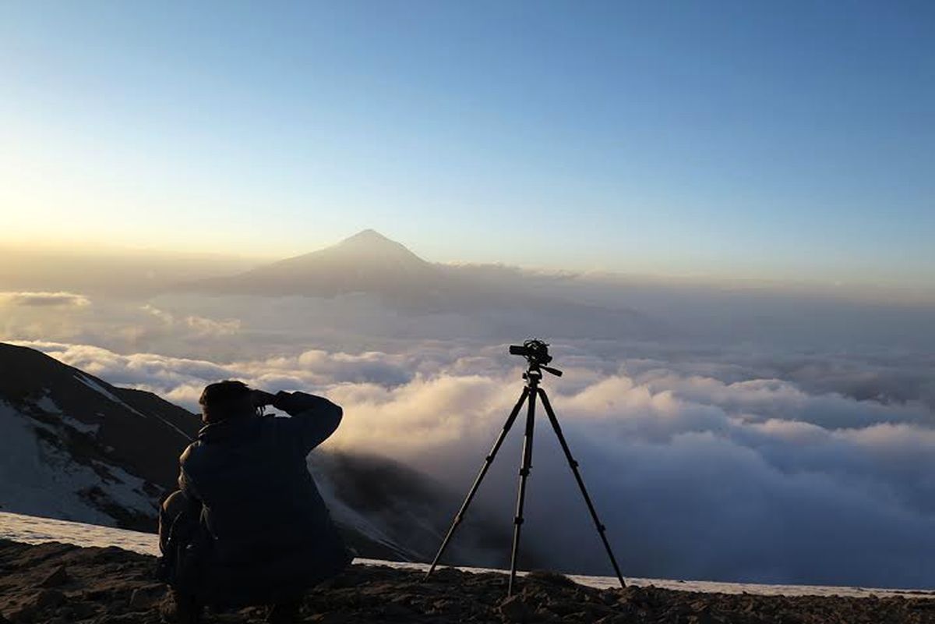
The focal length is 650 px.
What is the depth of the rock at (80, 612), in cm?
577.1
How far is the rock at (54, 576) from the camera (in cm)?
686.3
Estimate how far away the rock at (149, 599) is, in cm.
594.9
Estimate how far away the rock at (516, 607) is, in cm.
559.8
